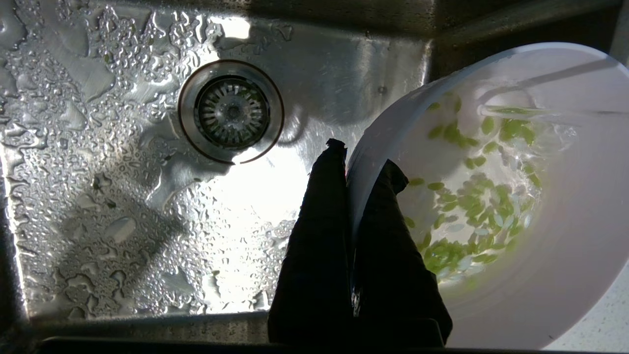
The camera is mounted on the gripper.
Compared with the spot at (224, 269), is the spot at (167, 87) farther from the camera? no
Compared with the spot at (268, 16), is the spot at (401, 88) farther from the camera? yes
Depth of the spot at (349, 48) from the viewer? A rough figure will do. 39 cm
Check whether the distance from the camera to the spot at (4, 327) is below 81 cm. yes
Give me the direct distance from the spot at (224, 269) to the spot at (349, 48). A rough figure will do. 33 cm
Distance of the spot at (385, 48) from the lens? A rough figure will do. 40 cm
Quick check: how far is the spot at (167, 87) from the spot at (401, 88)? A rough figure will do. 29 cm
